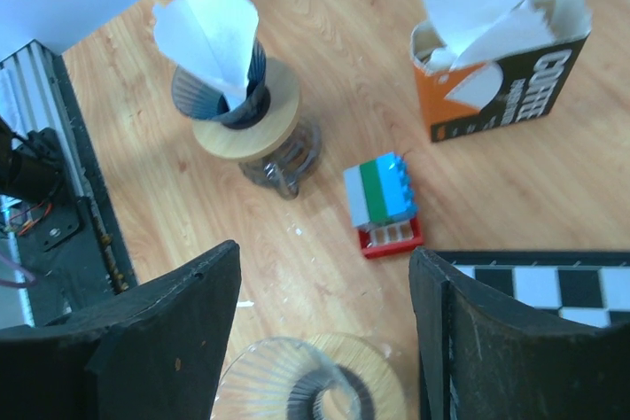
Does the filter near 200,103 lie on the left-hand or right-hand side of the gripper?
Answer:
From what I can see, left.
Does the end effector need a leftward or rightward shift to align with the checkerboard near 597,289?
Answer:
Right!
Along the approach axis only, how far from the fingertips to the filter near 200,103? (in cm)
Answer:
Roughly 23.2 cm ahead of the tips.
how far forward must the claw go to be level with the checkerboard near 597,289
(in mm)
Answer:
73 mm forward.
